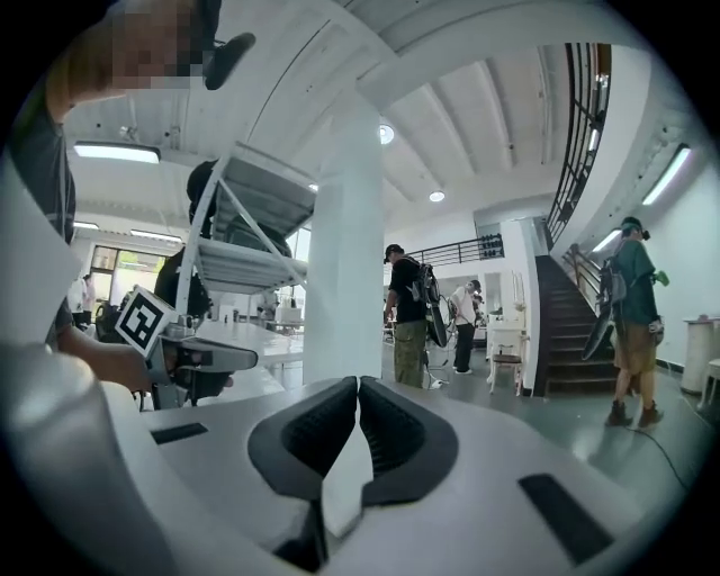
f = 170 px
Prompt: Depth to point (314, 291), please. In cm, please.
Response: 61.0 centimeters

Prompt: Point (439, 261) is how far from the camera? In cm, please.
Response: 567.5 centimeters

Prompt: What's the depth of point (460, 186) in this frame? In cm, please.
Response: 514.4 centimeters

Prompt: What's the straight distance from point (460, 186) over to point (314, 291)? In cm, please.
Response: 707.1 centimeters

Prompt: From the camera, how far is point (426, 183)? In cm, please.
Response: 521.0 centimeters

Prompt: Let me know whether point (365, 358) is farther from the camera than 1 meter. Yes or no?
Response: no

